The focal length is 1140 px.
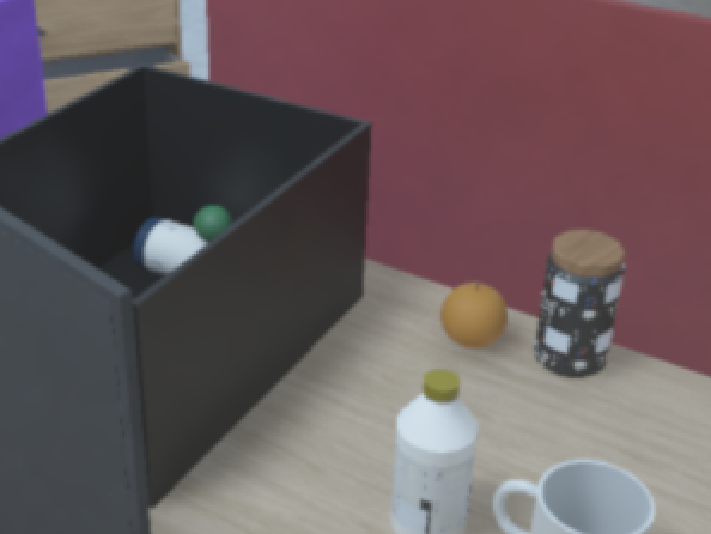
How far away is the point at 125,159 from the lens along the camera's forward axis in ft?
4.335

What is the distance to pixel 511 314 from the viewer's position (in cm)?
129.2

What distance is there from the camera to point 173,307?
3.094 ft

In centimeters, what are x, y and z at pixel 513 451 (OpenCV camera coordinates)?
(15.1, 17.6, 109.6)

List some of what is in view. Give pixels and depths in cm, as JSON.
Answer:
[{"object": "jar", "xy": [578, 302], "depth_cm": 114.1}, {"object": "bottle", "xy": [434, 465], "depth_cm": 93.5}]

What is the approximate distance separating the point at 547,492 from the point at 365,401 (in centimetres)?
25.6

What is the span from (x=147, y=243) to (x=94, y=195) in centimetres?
8.1

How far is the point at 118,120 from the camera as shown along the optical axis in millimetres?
1288

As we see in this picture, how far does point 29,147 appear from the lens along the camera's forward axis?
1.166 m

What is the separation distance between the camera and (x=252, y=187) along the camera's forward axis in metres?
1.307

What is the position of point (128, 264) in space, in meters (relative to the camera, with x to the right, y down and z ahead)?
(-0.271, -0.003, 1.345)

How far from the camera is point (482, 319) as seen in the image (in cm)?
119.5

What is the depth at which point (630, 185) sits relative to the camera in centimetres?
142.6
